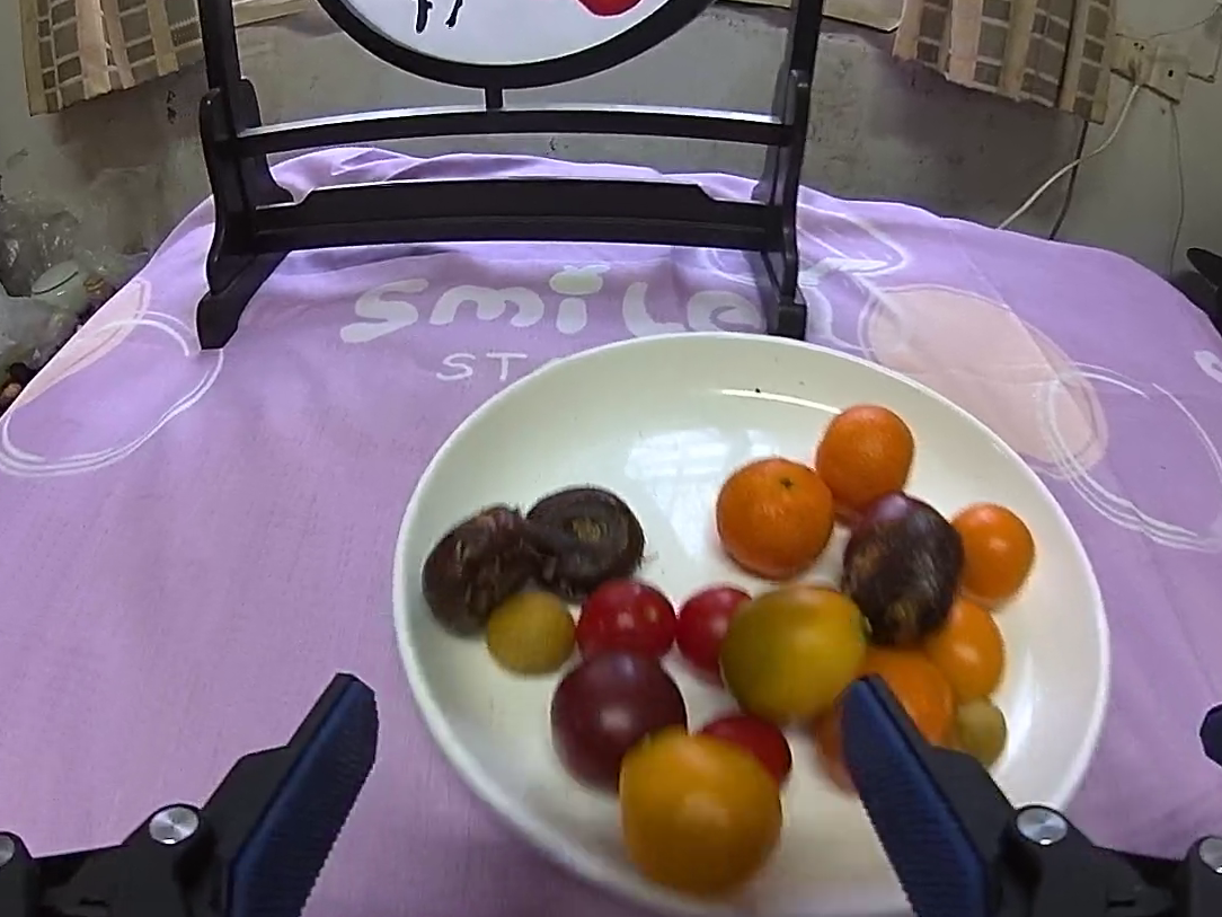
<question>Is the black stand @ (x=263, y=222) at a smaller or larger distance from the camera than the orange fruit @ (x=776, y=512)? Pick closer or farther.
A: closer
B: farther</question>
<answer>B</answer>
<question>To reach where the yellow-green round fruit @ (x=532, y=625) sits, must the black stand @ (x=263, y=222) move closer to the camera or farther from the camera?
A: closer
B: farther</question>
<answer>A</answer>
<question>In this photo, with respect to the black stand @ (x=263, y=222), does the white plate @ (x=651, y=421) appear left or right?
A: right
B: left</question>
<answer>A</answer>
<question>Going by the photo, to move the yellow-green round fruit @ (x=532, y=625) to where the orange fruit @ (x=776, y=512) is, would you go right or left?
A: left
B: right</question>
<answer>B</answer>
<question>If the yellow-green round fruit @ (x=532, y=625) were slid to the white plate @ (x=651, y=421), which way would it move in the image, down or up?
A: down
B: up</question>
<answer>B</answer>
